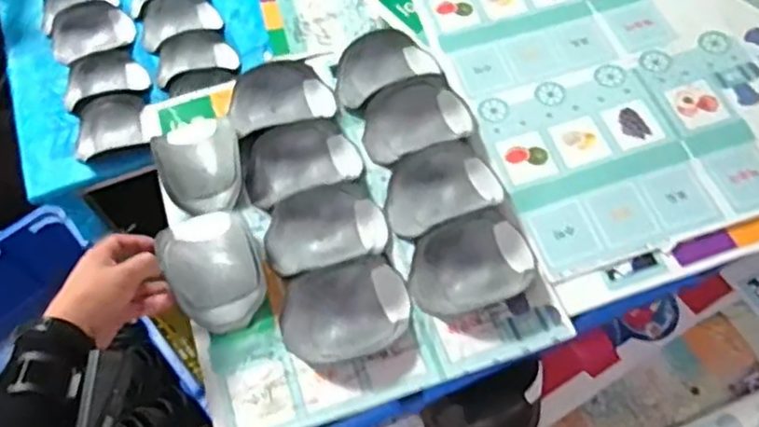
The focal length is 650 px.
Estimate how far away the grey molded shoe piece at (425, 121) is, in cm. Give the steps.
Endpoints: (362, 142), (465, 104)
Real size ~ 14.0 cm
Size in the image = sqrt((465 - 362)**2 + (142 - 104)**2) = 110 px
Depth = focal length * real size / size in the image = 650 * 14.0 / 110 = 82.7 cm
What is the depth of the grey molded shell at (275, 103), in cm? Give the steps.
Endpoints: (227, 115), (333, 92)
Real size ~ 14.2 cm
Size in the image = sqrt((333 - 227)**2 + (115 - 92)**2) = 108 px
Depth = focal length * real size / size in the image = 650 * 14.2 / 108 = 85.5 cm
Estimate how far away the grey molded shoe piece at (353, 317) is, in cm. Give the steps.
Endpoints: (280, 330), (409, 295)
Real size ~ 14.3 cm
Size in the image = sqrt((409 - 280)**2 + (330 - 295)**2) = 134 px
Depth = focal length * real size / size in the image = 650 * 14.3 / 134 = 69.4 cm
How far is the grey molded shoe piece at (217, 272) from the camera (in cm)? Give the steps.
Endpoints: (191, 217), (240, 328)
Real size ~ 13.5 cm
Size in the image = sqrt((240 - 191)**2 + (328 - 217)**2) = 121 px
Depth = focal length * real size / size in the image = 650 * 13.5 / 121 = 72.5 cm
